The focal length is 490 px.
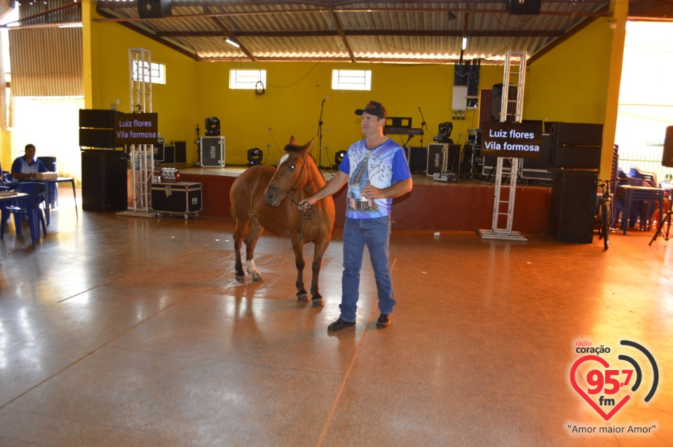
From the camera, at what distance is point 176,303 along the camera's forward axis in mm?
4535

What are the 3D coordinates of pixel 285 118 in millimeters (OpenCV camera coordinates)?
(-1829, -3772, 17594)

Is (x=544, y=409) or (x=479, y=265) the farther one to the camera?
(x=479, y=265)

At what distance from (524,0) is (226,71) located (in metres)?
12.1

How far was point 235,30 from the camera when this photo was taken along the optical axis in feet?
50.3

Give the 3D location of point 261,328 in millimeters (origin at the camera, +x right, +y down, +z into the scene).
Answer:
(-602, 851, 3943)

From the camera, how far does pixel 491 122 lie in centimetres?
811

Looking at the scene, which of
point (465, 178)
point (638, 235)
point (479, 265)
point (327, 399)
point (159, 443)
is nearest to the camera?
point (159, 443)

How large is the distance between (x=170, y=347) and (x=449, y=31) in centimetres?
1335

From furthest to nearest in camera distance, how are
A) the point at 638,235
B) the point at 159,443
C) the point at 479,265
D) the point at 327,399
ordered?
the point at 638,235, the point at 479,265, the point at 327,399, the point at 159,443

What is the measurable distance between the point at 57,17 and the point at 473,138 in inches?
482

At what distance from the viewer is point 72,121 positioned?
15516 millimetres

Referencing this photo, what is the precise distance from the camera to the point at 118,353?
3.38 metres

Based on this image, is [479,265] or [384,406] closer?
[384,406]

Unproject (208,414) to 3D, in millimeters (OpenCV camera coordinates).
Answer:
(-692, 1033, 2643)

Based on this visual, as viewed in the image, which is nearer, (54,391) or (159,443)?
(159,443)

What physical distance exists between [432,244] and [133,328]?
521cm

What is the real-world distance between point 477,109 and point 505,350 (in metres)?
14.1

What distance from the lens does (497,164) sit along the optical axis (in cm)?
845

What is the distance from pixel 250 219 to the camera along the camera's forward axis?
5.50 m

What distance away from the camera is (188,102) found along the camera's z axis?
694 inches

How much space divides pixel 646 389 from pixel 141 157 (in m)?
9.81

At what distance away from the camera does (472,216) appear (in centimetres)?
921
